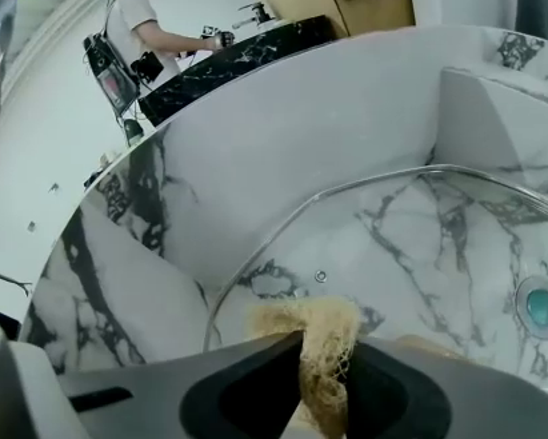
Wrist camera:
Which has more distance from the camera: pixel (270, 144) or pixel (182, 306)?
pixel (182, 306)
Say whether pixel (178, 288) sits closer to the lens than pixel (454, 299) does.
no
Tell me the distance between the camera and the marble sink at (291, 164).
around 0.160m
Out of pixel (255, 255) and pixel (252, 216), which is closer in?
pixel (252, 216)
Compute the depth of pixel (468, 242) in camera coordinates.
around 0.137m
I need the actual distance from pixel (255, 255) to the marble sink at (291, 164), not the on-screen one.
around 0.104m
